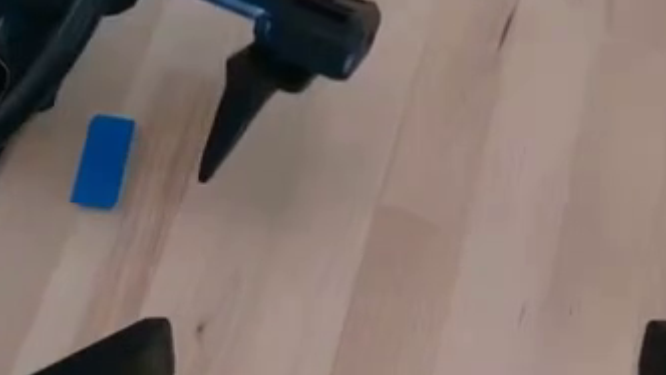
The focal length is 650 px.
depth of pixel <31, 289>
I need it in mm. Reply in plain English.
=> That's 309 mm.
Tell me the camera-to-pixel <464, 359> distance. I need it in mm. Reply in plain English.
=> Estimated at 306 mm.
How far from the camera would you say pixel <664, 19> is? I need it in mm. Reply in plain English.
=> 383 mm from the camera.
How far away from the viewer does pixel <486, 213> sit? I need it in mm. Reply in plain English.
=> It's about 334 mm away.
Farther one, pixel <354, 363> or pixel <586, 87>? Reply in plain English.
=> The more distant is pixel <586, 87>.
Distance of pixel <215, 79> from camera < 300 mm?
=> No.
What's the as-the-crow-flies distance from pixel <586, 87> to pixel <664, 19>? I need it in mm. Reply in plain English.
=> About 70 mm.
